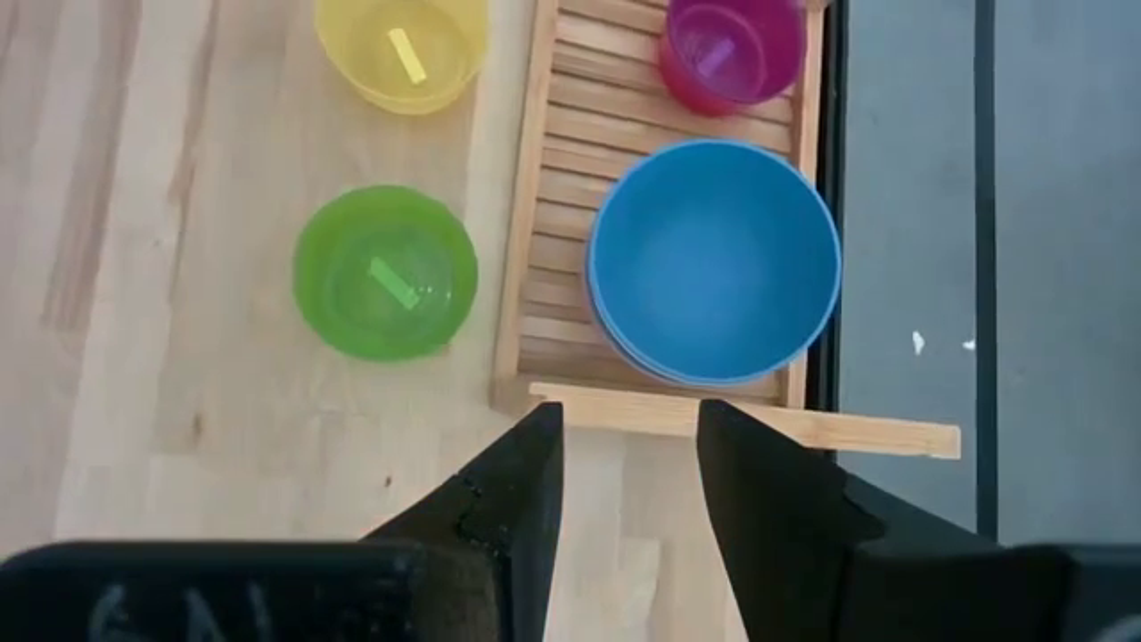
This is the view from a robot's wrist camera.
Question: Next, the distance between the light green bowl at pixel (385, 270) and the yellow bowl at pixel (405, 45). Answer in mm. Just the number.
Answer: 176

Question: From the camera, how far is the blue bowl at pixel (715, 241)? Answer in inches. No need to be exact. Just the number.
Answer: 16

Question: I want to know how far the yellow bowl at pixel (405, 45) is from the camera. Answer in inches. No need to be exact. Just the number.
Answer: 17

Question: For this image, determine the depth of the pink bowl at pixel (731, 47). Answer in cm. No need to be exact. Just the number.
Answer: 50

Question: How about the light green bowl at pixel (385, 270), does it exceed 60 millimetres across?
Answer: yes

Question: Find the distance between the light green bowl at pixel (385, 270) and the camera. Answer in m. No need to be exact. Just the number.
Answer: 0.42

